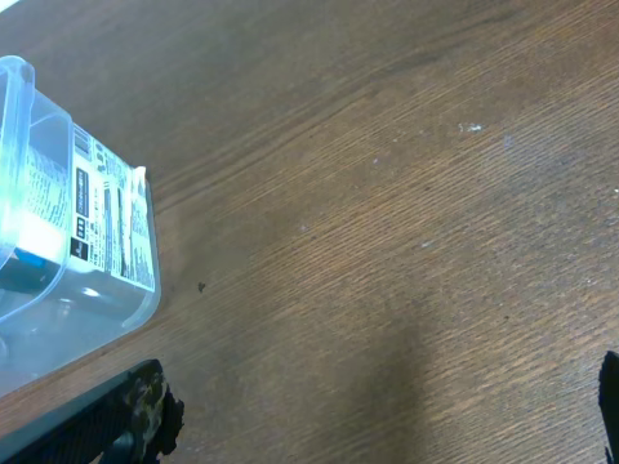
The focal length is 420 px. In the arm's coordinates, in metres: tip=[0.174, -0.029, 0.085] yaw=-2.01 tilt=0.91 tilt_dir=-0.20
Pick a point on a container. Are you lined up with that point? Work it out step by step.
Container: at (58, 279)
Going straight down, the gripper lands at: (432, 406)
Offset right in the image: about -0.150 m
Offset up in the image: about 0.050 m
Image right, in the arm's axes = (cos(yaw), sin(yaw)) = (cos(-2.01), sin(-2.01)) = (-0.425, -0.905)
Image up, in the arm's axes = (-sin(yaw), cos(yaw)) = (0.905, -0.425)
Move = offset right * image right + offset up * image up = -0.150 * (-0.425, -0.905) + 0.050 * (0.905, -0.425) = (0.109, 0.115) m
New position = tip + move = (0.174, -0.029) + (0.109, 0.115) = (0.283, 0.086) m
Length of the move = sqrt(0.109^2 + 0.115^2) = 0.158 m
Lined up (within 0.02 m)? 0.158 >= 0.02, so no
